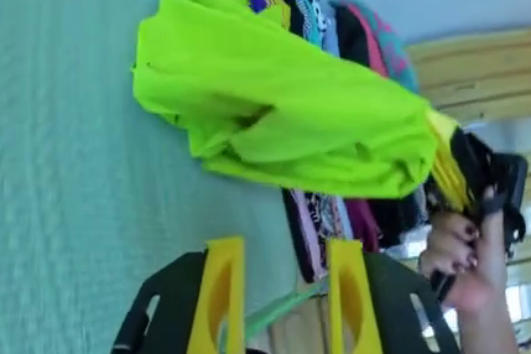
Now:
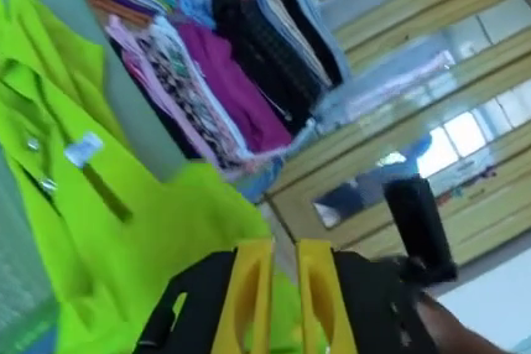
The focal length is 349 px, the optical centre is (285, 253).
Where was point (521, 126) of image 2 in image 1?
out of view
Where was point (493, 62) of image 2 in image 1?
out of view
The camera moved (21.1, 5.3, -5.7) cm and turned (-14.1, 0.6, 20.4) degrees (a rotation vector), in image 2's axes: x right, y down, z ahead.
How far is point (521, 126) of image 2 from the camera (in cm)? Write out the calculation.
In image 1: out of view, so can't triangulate
Estimated depth: about 140.3 cm
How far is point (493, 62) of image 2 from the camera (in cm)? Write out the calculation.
In image 1: out of view, so can't triangulate
Estimated depth: about 132.4 cm
